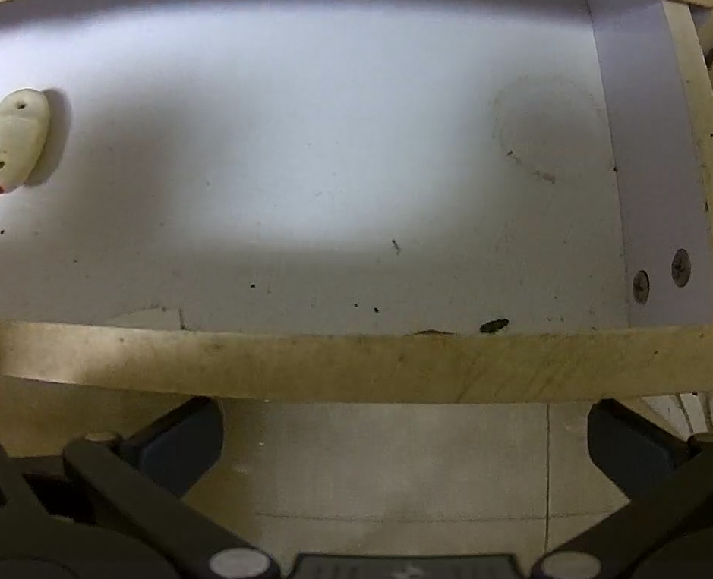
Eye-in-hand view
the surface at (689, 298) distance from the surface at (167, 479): 149 millimeters
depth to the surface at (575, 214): 204 millimeters
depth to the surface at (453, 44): 224 millimeters
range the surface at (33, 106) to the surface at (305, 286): 151 millimeters
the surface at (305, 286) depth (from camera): 202 millimeters
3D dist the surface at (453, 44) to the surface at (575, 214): 90 millimeters
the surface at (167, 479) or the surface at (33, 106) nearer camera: the surface at (167, 479)
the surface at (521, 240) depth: 203 millimeters
